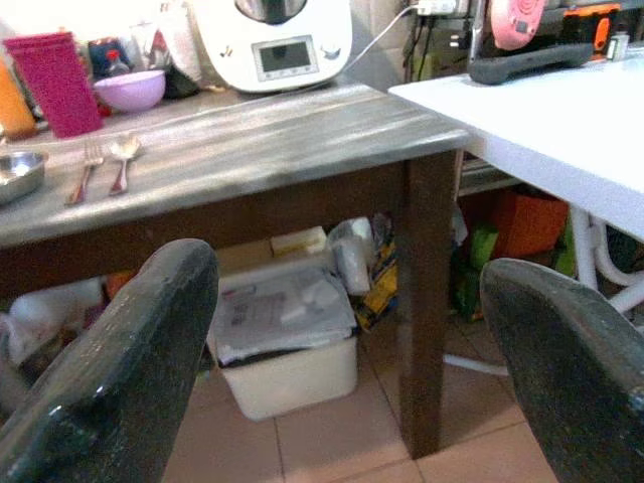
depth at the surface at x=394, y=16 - 105.1 centimeters
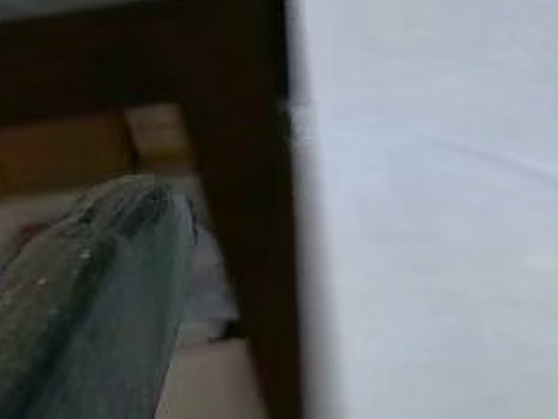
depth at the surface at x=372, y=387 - 16.9 centimeters
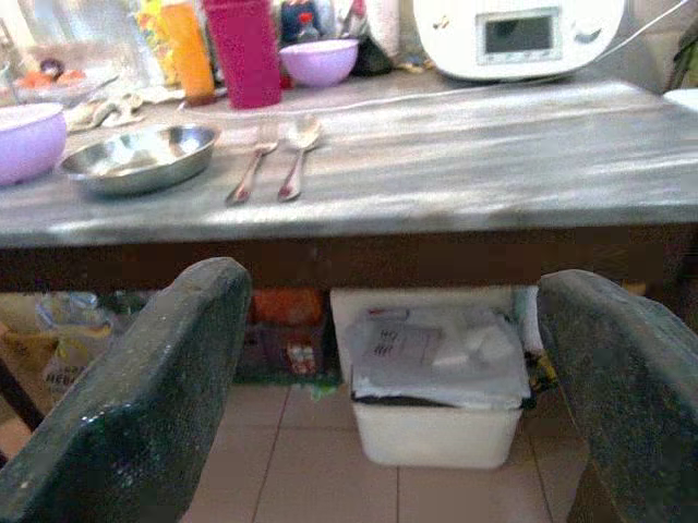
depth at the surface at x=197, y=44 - 72.1 centimeters
